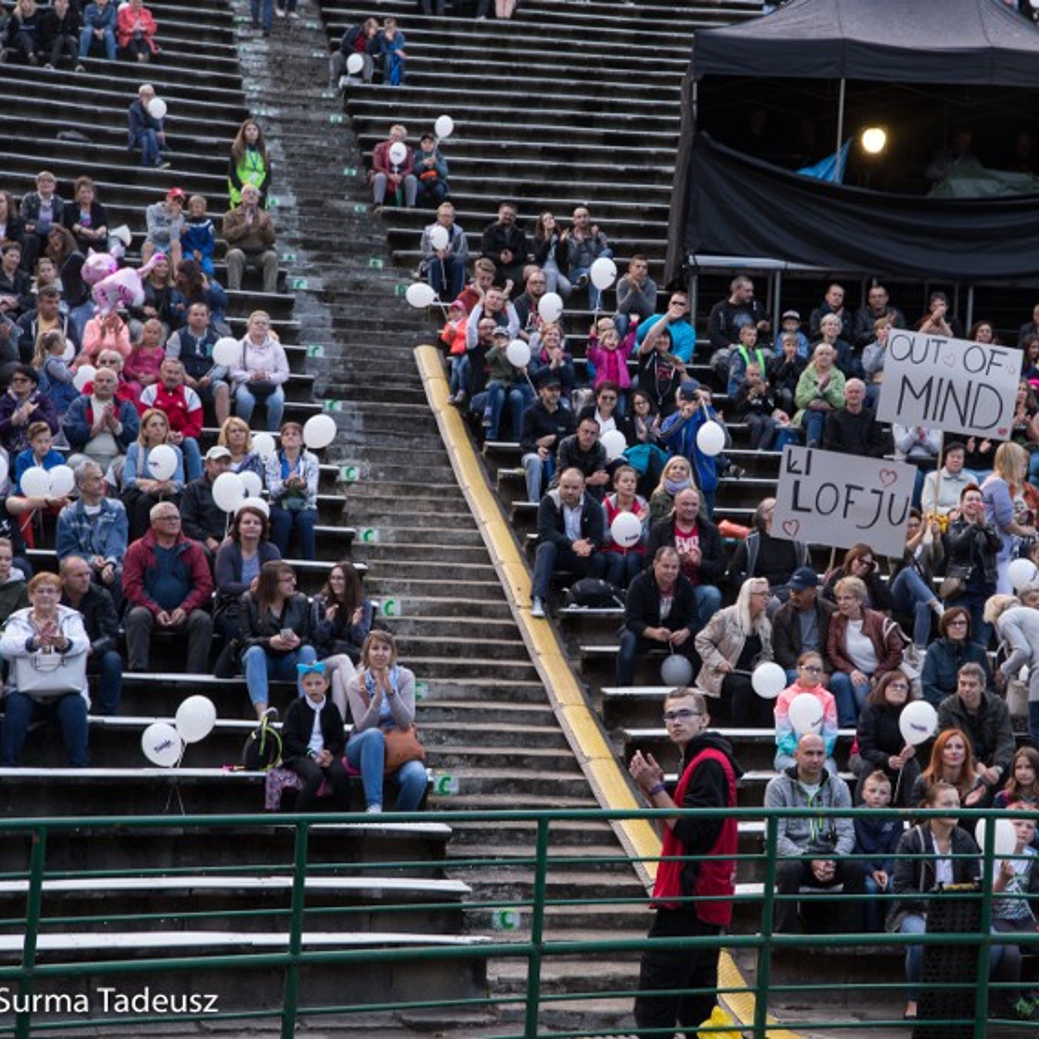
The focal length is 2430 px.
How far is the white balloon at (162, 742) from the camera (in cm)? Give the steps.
Endpoints: (162, 721), (162, 768)
Physical size ≈ 28.8 cm
Apparent size = 768 − 721 = 47 px
Distance = focal length × physical size / apparent size = 2430 × 28.8 / 47 = 1489.0 cm
